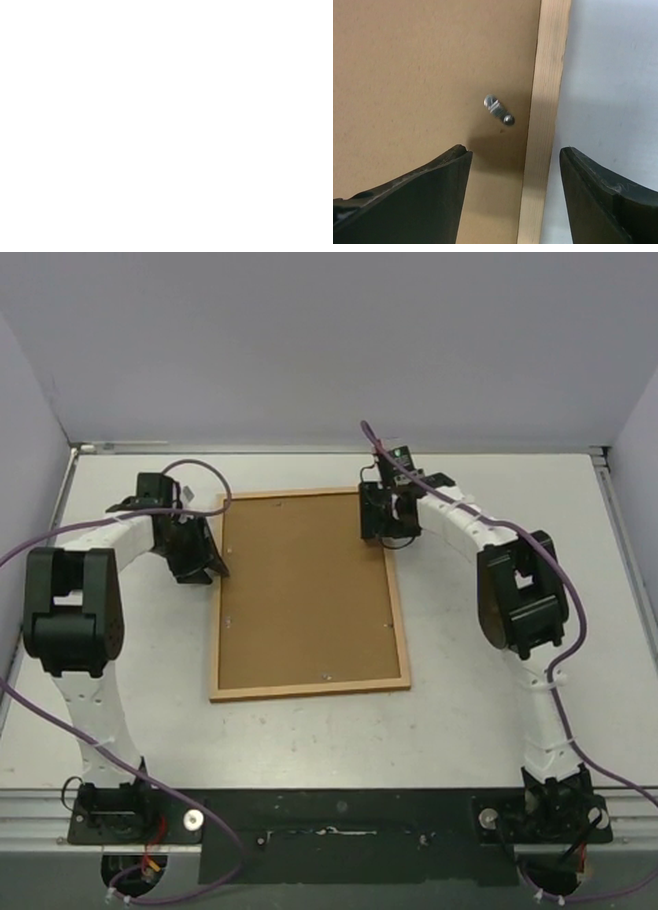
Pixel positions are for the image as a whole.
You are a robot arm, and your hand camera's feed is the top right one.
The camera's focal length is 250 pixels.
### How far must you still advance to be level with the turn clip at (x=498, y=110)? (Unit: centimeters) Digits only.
2.3

